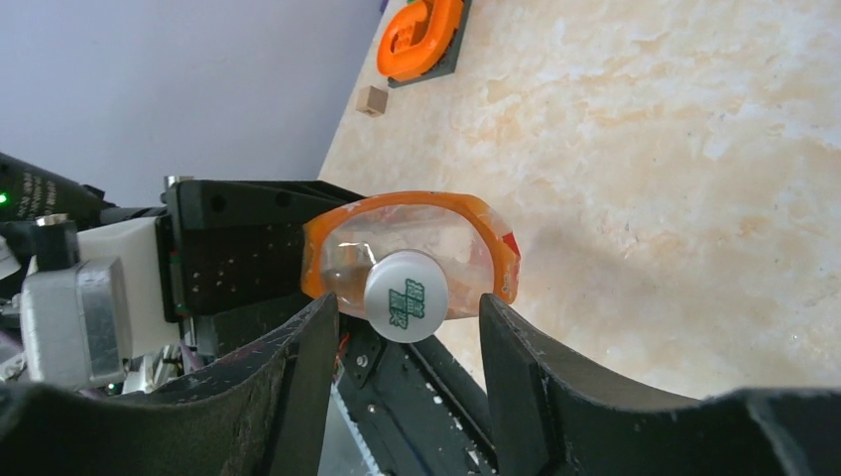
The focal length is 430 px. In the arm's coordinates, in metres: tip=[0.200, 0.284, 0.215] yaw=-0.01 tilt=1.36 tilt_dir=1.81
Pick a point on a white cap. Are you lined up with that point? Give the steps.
White cap: pixel (407, 292)
Going straight down, the gripper lands at: (409, 300)
Offset right in the image ~ 0.000 m
Offset up in the image ~ 0.002 m
Image right, in the arm's axes = (cos(yaw), sin(yaw)) = (cos(-0.01), sin(-0.01)) = (1.000, -0.010)
Image up, in the arm's axes = (-sin(yaw), cos(yaw)) = (0.010, 1.000)
Move = offset right * image right + offset up * image up = 0.000 * (1.000, -0.010) + 0.002 * (0.010, 1.000) = (0.000, 0.002) m
New position = tip + move = (0.200, 0.284) + (0.000, 0.002) = (0.200, 0.286) m
Length of the move = sqrt(0.000**2 + 0.002**2) = 0.002 m
Lined up (within 0.02 m)? 0.002 < 0.02, so yes
